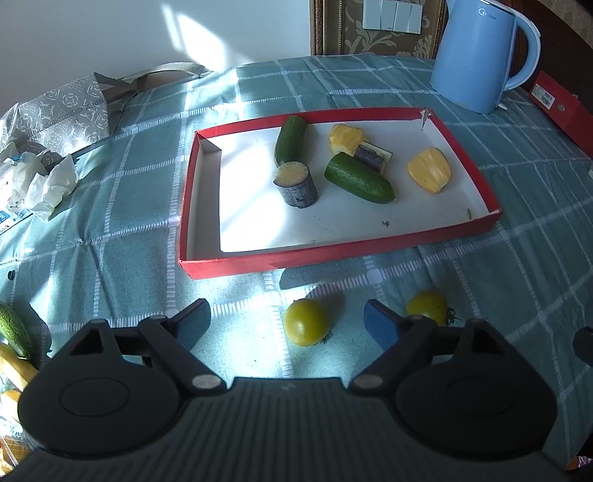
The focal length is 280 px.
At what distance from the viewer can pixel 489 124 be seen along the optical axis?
37.4 centimetres

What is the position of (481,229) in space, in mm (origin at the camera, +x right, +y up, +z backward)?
(202, 6, -235)

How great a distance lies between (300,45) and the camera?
591 mm

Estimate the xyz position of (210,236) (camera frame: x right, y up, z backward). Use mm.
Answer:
(-73, -1, -258)

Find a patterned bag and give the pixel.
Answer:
(56,111)

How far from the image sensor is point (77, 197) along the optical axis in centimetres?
30.9

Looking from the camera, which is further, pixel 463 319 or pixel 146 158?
pixel 146 158

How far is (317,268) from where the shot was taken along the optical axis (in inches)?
9.48

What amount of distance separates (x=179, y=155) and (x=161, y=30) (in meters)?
0.452

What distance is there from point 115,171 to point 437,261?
41.4 centimetres

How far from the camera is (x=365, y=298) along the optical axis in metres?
0.223

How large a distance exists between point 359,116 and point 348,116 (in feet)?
0.050

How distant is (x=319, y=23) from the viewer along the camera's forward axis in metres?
0.480

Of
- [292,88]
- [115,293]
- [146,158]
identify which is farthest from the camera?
[292,88]

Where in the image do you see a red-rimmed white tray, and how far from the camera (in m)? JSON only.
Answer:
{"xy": [371, 248], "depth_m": 0.226}

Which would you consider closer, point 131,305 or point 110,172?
point 131,305

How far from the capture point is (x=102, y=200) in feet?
0.982

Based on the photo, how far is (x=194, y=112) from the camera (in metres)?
0.386

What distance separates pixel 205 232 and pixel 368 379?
0.742ft
